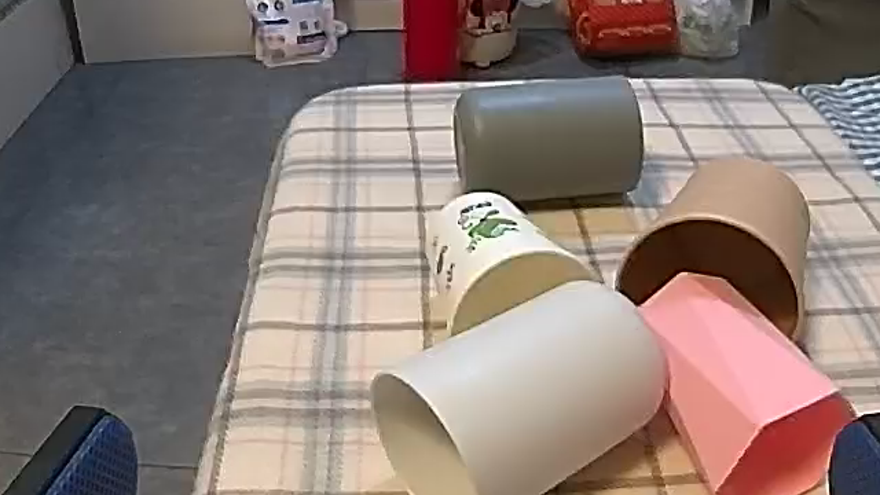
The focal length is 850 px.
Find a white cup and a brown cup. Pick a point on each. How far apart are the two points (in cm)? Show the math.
White cup: at (514, 404), depth ≈ 29.2 cm
Brown cup: at (736, 224), depth ≈ 34.3 cm
Difference across the image ≈ 11.3 cm
Depth difference = 34.3 - 29.2 = 5.1 cm
Distance = √(difference across the image² + depth difference²) = √(11.3² + 5.1²) = 12.4 cm
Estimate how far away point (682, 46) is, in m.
1.960
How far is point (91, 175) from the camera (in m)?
1.525
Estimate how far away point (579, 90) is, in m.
0.491
